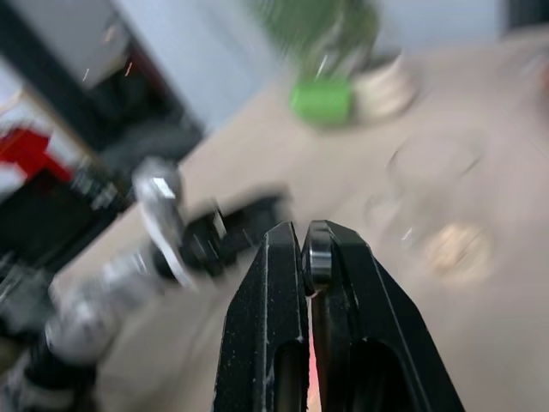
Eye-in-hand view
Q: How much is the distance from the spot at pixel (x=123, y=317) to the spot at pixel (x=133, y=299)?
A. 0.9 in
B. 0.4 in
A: A
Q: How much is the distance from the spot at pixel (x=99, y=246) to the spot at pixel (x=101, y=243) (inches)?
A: 0.5 in.
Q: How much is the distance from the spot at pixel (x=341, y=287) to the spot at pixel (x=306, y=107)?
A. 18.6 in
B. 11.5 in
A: A
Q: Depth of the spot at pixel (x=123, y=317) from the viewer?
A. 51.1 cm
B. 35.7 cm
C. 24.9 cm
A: B
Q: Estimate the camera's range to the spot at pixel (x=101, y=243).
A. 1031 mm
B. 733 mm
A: B
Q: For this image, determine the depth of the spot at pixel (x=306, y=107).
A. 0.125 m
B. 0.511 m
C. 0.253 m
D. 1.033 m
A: B
